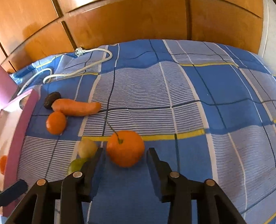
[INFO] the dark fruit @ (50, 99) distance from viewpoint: 20 centimetres
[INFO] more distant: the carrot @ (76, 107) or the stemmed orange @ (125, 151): the carrot
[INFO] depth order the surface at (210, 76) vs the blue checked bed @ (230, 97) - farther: the surface at (210, 76)
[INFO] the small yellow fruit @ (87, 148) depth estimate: 13 centimetres
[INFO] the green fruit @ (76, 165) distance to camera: 11 centimetres
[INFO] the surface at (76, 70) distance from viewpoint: 27 centimetres
